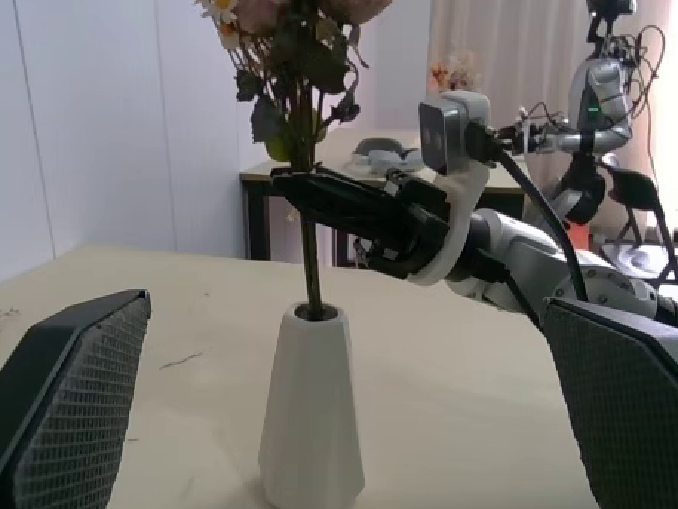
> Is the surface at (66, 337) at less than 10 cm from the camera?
yep
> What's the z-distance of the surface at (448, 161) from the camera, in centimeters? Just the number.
34.1
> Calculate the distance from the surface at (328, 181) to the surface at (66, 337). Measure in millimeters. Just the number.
281
